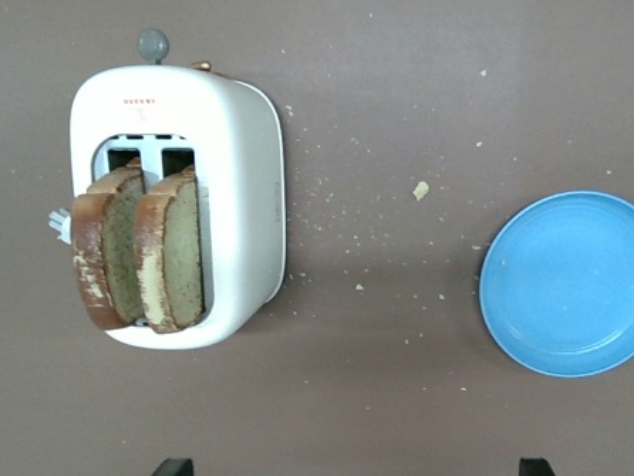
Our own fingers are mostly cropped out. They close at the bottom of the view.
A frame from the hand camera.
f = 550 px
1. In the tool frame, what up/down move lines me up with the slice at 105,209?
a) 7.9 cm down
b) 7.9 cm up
b)
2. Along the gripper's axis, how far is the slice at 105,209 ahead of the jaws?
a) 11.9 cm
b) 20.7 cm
b)
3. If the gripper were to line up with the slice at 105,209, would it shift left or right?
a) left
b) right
a)
